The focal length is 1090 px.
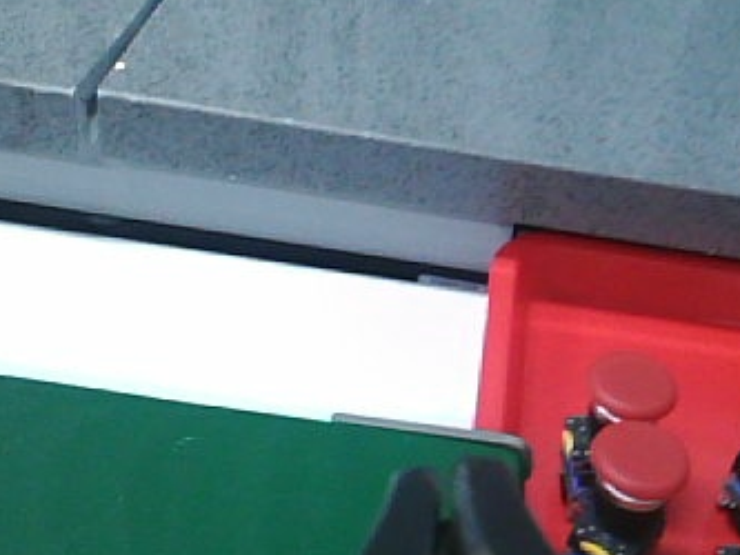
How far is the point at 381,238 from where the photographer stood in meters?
0.60

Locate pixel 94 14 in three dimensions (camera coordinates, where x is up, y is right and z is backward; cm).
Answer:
(14.7, -15.2, -62.0)

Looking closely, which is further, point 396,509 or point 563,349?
point 563,349

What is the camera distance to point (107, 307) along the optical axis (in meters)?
0.58

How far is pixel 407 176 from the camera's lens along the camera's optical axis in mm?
558

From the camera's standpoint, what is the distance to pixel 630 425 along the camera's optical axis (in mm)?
428

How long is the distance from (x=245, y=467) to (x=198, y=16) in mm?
313

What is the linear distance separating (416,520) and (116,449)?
0.33 meters

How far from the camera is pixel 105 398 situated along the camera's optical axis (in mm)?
430

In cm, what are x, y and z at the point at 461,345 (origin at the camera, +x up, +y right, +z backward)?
(-3.6, 4.8, -57.8)

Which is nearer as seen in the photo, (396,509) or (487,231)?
(396,509)

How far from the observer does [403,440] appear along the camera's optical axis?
423 mm

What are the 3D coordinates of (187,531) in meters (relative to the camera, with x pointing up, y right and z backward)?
(-0.088, -0.062, -0.386)

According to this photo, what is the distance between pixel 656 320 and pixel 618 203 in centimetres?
8.4

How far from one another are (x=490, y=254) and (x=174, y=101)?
0.18 metres

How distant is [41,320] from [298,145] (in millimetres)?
158

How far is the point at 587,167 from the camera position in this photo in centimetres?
54.0

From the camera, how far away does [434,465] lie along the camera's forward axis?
1.363 feet

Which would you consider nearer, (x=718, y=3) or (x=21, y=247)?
(x=21, y=247)

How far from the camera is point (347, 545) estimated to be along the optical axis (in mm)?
386

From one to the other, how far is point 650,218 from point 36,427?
307mm

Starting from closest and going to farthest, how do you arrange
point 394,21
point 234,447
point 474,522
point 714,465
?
point 474,522 < point 234,447 < point 714,465 < point 394,21

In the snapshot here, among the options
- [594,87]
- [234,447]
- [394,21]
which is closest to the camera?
[234,447]
